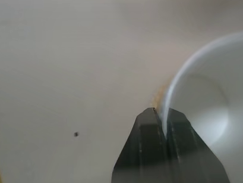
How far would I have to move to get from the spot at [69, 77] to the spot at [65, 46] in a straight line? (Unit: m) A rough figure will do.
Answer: 0.02
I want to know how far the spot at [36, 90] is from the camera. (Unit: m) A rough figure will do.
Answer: 0.16
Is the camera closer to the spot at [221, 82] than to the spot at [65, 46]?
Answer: Yep.
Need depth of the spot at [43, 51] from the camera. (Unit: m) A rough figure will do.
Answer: 0.15
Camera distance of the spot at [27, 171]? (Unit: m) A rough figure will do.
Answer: 0.16
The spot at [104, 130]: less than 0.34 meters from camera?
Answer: Yep.
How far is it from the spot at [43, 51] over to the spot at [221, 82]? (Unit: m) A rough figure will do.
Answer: 0.11
